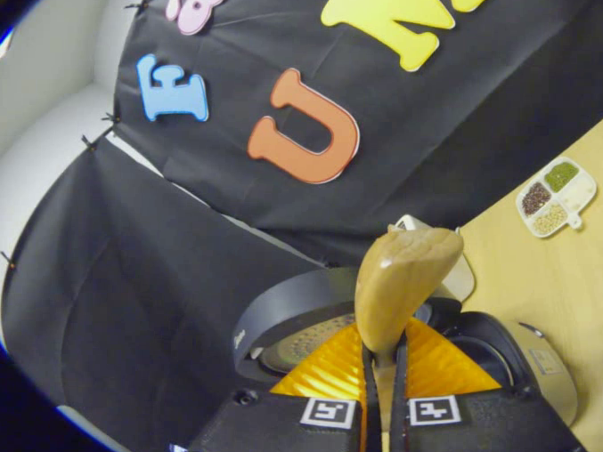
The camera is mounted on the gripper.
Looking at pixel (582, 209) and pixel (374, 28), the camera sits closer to pixel (582, 209).
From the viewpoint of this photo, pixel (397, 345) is 11 centimeters away.
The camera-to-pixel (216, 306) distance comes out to 98 centimeters.
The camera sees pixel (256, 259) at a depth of 92 centimeters.
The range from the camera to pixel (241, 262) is 93 centimeters.
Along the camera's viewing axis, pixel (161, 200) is 87 centimeters out.
